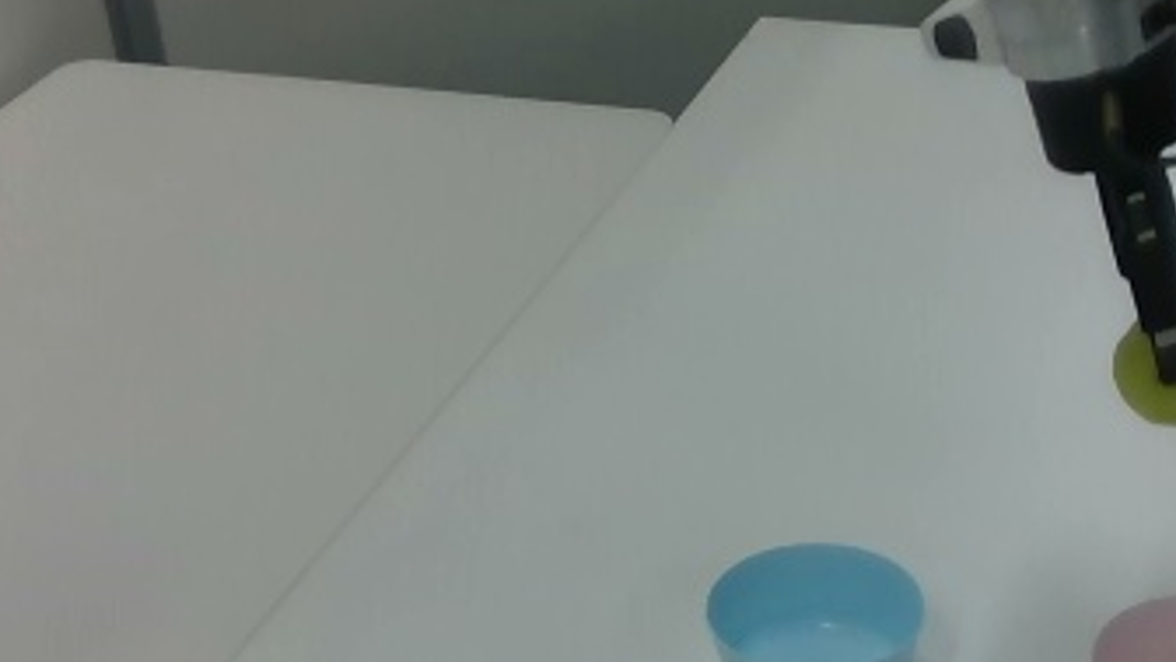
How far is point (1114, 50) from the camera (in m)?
0.994
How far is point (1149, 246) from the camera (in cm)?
102.3
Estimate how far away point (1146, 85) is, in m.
1.013
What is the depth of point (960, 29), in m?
1.053
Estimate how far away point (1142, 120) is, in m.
1.020
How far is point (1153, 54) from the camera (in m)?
1.025
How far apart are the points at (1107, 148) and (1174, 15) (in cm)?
7.0
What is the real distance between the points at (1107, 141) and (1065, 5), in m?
0.075
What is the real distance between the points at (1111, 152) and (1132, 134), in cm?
1.3
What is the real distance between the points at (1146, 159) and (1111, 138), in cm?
2.1
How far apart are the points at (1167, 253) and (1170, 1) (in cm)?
11.7
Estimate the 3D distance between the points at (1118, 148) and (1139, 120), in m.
0.016
